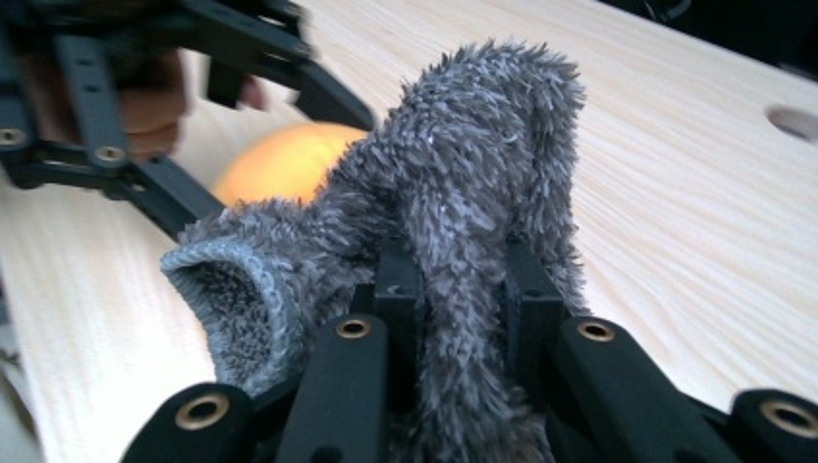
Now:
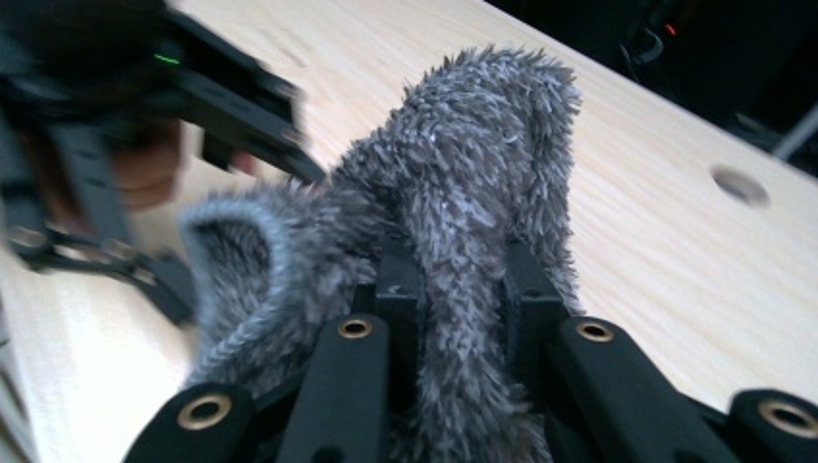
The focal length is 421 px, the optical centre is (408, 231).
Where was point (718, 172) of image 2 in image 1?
[774, 113]
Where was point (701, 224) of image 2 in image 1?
[757, 169]
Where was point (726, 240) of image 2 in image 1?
[790, 184]
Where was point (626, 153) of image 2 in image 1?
[662, 100]
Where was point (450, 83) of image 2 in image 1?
moved
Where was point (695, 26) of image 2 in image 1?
out of view
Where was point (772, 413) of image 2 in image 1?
on the gripper
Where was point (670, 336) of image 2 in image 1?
[732, 294]
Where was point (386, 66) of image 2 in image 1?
[392, 35]
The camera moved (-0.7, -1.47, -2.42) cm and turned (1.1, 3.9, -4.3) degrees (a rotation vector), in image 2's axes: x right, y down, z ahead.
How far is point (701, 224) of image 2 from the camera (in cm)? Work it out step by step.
Same point in image 1: (757, 169)
Lens distortion: small
Without the rotation = (757, 169) rotated by (-1.1, -3.9, 4.3) degrees = (714, 204)
Parallax in y = 204 - 224 = -20 px
Pixels from centre = 204 - 231 = -27 px
Depth = (focal length · move down - pixels from centre · move ahead) / parallax = (421 · (-1.47) - (-27) · (-2.42)) / (-20) = (-618.87 - 65.34) / (-20) = -684.21 / (-20) = 34.2 cm
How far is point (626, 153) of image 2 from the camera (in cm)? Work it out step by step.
Same point in image 1: (662, 100)
Lens distortion: small
Without the rotation = (662, 100) rotated by (-1.1, -3.9, 4.3) degrees = (632, 131)
Parallax in y = 131 - 153 = -22 px
Pixels from centre = 131 - 231 = -100 px
Depth = (focal length · move down - pixels from centre · move ahead) / parallax = (421 · (-1.47) - (-100) · (-2.42)) / (-22) = (-618.87 - 242) / (-22) = -860.87 / (-22) = 39.1 cm
